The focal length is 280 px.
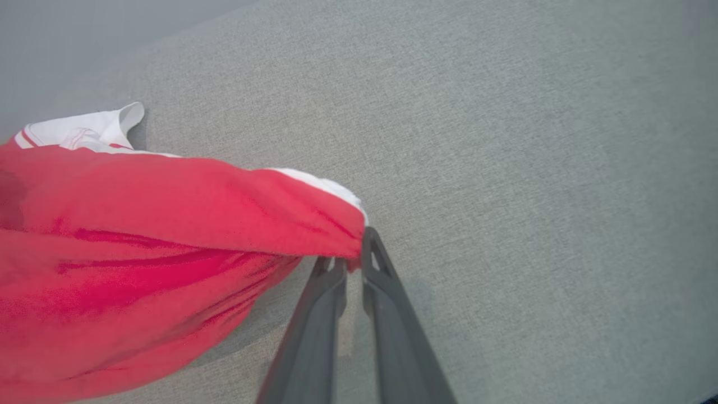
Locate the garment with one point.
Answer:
(140, 252)

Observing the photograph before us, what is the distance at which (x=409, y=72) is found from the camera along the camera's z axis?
0.772 feet

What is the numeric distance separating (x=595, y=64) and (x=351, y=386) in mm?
315

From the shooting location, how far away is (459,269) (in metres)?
0.19

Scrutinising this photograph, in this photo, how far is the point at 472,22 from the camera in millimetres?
250

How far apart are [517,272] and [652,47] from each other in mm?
247

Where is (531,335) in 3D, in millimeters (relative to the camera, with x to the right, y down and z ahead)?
(113, 89, 176)

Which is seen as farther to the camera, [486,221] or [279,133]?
[279,133]

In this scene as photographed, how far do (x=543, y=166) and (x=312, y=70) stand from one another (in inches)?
8.02

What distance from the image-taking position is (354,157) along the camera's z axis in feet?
0.70

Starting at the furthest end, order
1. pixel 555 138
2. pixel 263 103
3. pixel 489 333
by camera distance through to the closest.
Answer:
1. pixel 263 103
2. pixel 555 138
3. pixel 489 333

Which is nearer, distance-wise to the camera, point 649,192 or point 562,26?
point 649,192

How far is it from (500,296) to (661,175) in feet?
0.52

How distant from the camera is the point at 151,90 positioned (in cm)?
26.2

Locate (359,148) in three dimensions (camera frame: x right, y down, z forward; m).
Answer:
(0.002, -0.038, 0.216)

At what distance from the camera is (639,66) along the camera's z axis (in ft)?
0.73

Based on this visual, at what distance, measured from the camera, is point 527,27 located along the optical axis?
24.4cm

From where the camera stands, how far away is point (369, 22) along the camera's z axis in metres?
0.26
